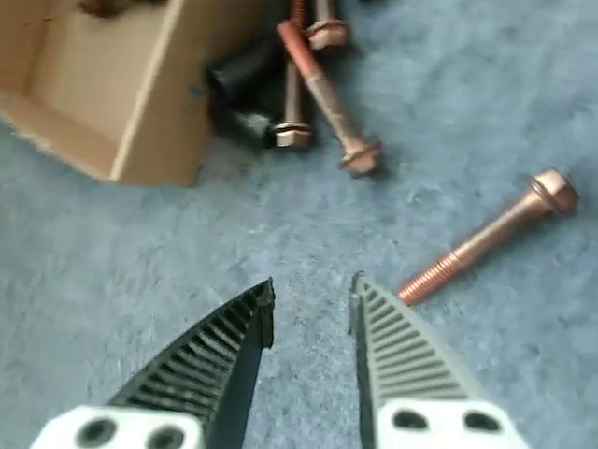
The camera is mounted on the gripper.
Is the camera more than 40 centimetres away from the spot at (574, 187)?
Nope
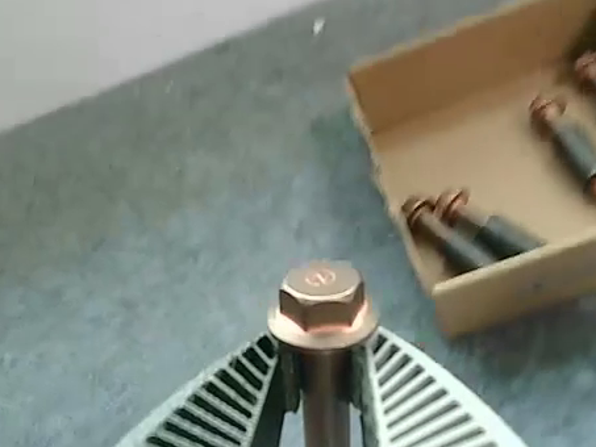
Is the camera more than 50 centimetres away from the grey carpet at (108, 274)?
Nope
